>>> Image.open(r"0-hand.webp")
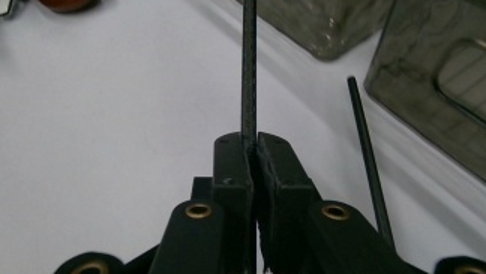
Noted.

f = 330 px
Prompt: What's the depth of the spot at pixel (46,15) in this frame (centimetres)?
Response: About 27.8 cm

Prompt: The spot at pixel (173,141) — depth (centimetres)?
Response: About 19.1 cm

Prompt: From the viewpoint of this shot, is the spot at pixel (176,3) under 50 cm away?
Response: Yes

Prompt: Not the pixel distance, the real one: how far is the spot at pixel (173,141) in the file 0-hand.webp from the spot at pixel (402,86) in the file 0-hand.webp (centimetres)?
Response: About 12.6 cm

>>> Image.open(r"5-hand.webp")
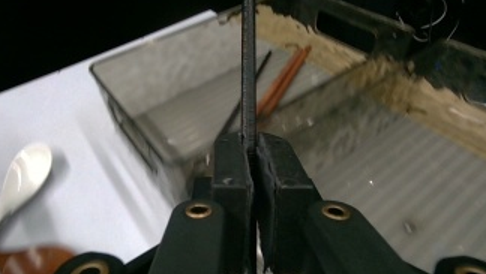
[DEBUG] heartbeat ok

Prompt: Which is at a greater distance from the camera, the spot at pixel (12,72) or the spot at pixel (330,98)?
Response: The spot at pixel (12,72)

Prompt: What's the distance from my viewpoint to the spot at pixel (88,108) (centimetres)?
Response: About 35.8 cm

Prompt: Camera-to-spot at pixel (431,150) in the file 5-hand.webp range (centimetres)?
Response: About 30.3 cm

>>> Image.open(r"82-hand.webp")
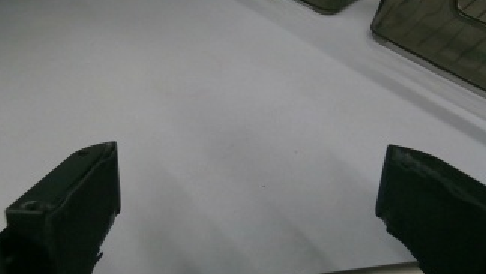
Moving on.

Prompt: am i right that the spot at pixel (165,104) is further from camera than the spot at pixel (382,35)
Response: No

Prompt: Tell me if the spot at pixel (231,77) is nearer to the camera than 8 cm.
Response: No

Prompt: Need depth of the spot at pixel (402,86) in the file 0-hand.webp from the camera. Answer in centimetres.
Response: About 16.9 cm

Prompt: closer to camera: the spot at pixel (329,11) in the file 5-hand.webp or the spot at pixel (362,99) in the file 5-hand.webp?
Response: The spot at pixel (362,99) in the file 5-hand.webp

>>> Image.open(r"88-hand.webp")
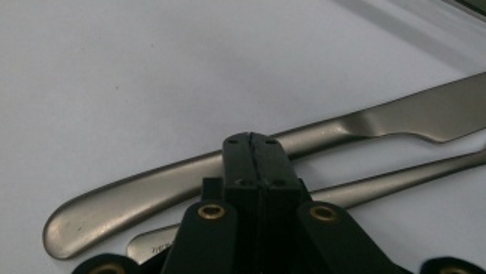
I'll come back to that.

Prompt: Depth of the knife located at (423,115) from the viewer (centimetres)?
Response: About 12.5 cm

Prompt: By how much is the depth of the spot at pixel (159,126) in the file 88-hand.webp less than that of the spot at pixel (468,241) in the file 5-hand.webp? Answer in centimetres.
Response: 12.4 cm

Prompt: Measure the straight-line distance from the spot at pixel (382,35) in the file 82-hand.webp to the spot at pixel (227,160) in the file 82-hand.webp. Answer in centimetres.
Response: About 12.4 cm

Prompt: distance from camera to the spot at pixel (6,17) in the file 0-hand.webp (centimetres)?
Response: About 28.4 cm

